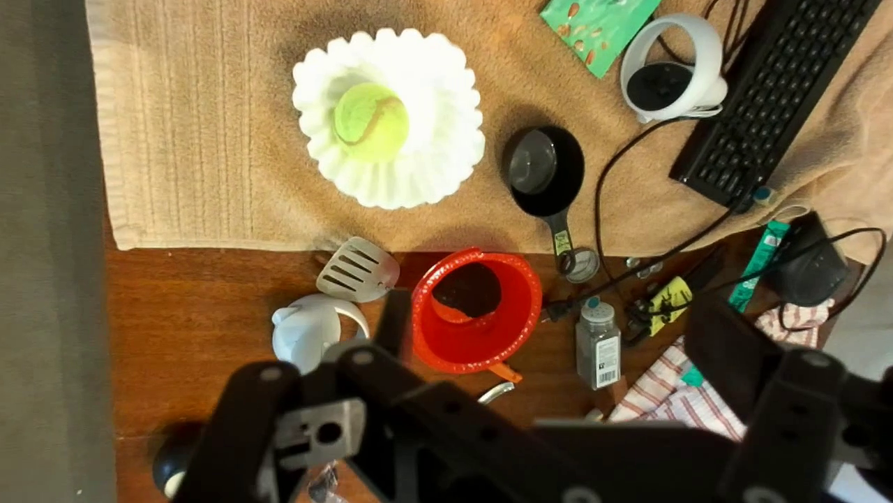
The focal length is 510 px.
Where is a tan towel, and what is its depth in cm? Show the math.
Position in the image: (215, 184)
Edges: (100, 126), (640, 126)
Size in pixels = 640 - 100 = 540 px
True size ≈ 50.3 cm
Distance = focal length × true size / size in pixels = 510 × 50.3 / 540 = 47.5 cm
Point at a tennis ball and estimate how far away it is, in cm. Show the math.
Position in the image: (370, 110)
Edges: (368, 82), (374, 162)
Size in pixels = √((374 - 368)² + (162 - 82)²) = 80 px
True size ≈ 6.5 cm
Distance = focal length × true size / size in pixels = 510 × 6.5 / 80 = 41.4 cm
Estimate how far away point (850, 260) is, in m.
0.757
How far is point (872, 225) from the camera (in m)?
0.740
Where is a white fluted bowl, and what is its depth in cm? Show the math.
Position in the image: (414, 63)
Edges: (302, 131), (477, 106)
Size in pixels = √((477 - 302)² + (131 - 106)²) = 177 px
True size ≈ 14.6 cm
Distance = focal length × true size / size in pixels = 510 × 14.6 / 177 = 42.1 cm
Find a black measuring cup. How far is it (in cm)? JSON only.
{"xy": [544, 152], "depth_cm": 52.8}
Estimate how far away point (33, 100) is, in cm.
99.6
